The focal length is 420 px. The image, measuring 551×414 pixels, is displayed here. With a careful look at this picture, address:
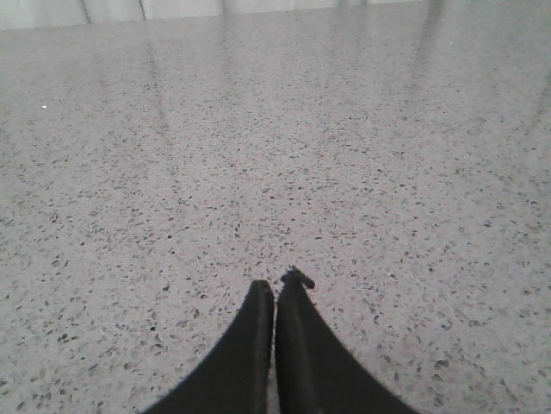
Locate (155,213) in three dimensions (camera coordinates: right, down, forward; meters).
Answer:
(-0.063, 0.012, 0.221)

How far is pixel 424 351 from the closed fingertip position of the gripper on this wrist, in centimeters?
6.7

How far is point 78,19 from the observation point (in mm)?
548

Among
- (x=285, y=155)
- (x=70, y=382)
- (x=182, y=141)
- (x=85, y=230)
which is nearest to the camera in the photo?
(x=70, y=382)

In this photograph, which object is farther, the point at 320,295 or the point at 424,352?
the point at 320,295

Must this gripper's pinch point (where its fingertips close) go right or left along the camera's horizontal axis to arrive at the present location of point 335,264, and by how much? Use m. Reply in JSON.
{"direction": "right", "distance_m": 0.026}

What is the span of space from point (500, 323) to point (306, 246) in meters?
0.082

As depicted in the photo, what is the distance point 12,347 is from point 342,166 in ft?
0.591

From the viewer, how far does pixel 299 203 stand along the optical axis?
0.223 metres

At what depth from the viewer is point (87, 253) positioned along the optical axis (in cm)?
19.8

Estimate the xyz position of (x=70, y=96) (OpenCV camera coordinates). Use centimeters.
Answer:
(-17.2, -7.8, 35.8)

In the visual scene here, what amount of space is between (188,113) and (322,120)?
10.2 cm

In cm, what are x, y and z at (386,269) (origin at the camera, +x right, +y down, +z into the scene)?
(4.7, 3.4, 18.2)

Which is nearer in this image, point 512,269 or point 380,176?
point 512,269

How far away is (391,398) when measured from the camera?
0.065 meters

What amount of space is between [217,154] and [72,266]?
10.9 centimetres

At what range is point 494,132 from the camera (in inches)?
10.89

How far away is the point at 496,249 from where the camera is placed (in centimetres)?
19.0

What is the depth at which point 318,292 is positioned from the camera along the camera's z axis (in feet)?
0.568

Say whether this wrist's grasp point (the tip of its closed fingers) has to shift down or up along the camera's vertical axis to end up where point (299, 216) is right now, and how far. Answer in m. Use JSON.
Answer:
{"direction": "up", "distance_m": 0.020}

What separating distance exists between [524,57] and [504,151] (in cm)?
18.4

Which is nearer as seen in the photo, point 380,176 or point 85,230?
point 85,230

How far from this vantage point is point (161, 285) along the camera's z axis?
0.180m

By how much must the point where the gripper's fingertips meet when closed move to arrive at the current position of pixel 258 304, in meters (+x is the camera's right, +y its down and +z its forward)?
(-0.004, -0.007, -0.020)

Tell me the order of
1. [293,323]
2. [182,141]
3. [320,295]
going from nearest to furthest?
[293,323] < [320,295] < [182,141]

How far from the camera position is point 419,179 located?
23.6 cm

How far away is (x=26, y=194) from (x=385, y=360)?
0.208 metres
